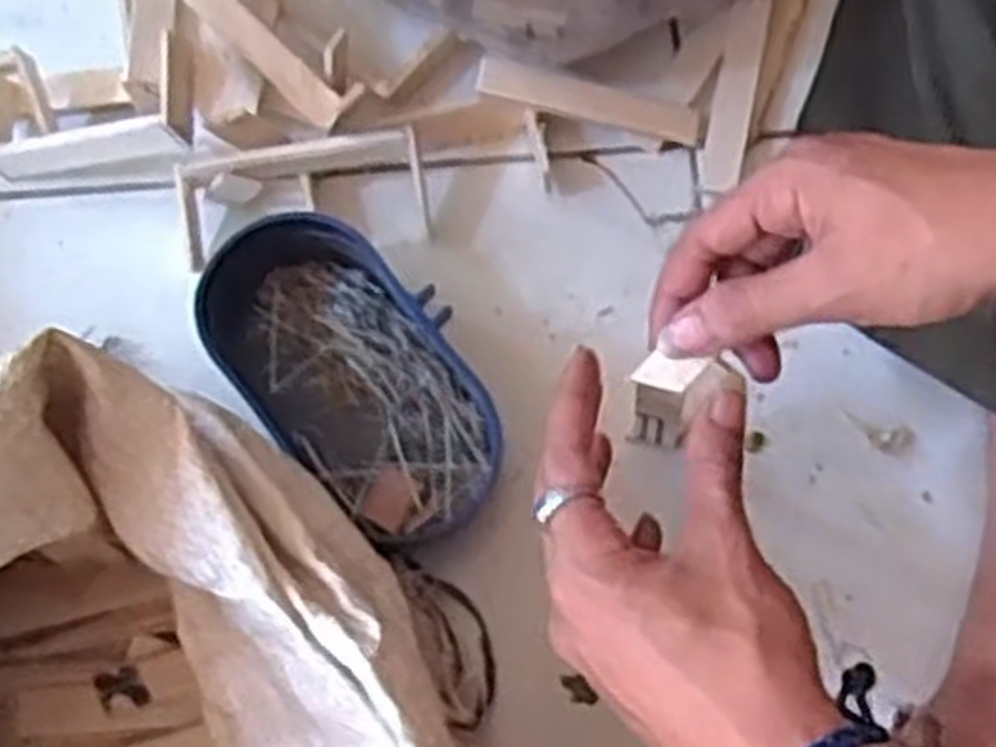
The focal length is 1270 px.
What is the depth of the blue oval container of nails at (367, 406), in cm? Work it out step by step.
Edges: (223, 243), (485, 505)
Physical span ≈ 16.2 cm
Span in the image = sqrt((485 - 223)^2 + (505 - 243)^2) = 371 px
Depth = focal length * physical span / span in the image = 1270 * 16.2 / 371 = 55.5 cm
